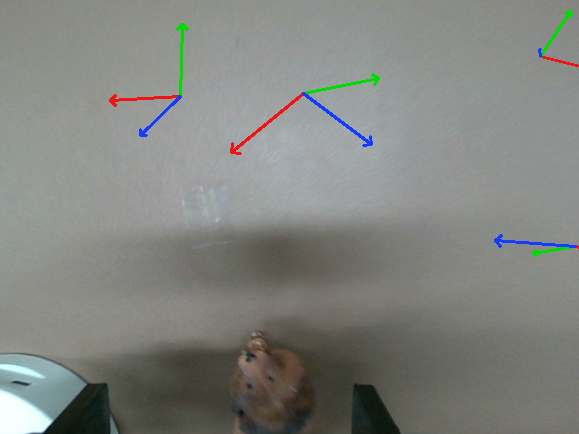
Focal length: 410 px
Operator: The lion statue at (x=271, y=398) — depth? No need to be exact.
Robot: 16 cm
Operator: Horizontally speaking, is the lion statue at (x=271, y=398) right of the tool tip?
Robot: Yes
